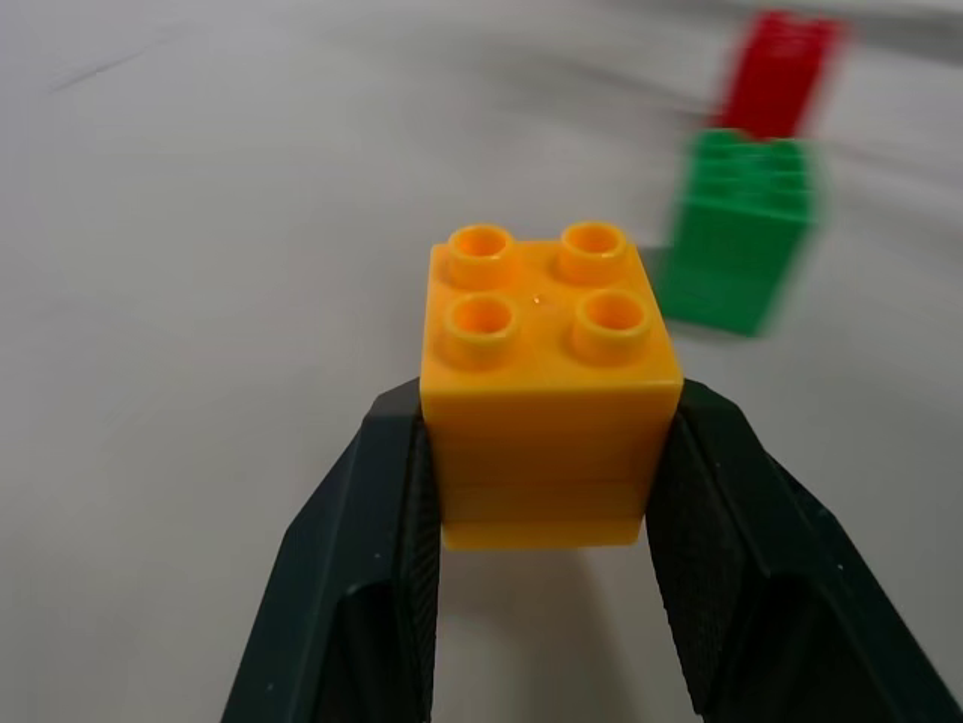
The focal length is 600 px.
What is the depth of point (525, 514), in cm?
8.8
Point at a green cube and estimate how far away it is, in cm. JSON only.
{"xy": [744, 217], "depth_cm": 13.5}
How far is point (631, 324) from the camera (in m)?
0.079
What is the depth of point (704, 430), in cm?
7.3
